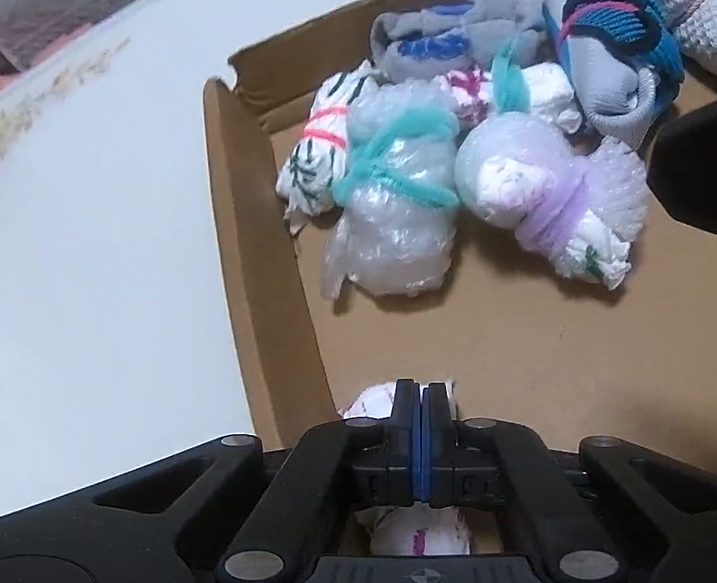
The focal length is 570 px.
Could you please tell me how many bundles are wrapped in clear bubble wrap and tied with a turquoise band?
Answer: One
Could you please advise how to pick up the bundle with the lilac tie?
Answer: Grip it gently around the middle
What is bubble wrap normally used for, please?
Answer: Cushioning fragile items
Of the shallow cardboard tray at pixel x=268, y=240 and the white table at pixel x=70, y=270, which sits deeper in the scene?
Answer: the white table
